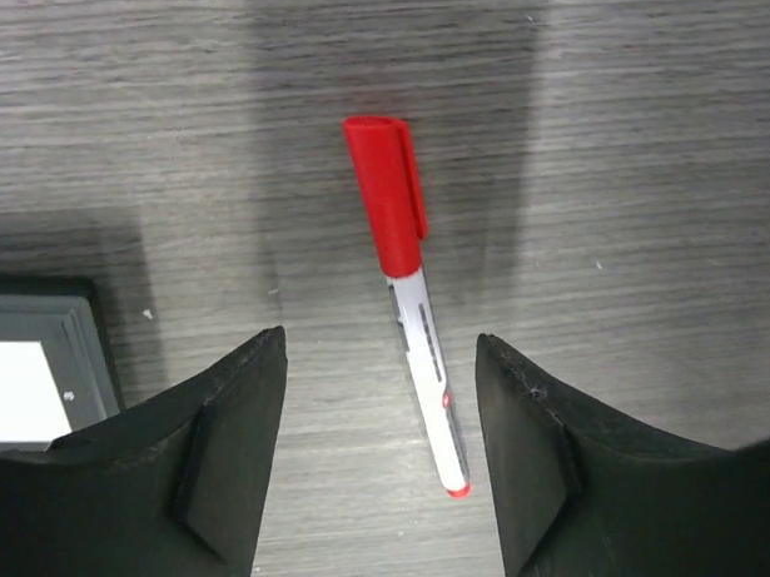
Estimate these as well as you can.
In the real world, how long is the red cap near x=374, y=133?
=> 4.0 cm
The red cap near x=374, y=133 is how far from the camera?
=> 11.8 cm
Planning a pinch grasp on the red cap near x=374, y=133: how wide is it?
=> 1.4 cm
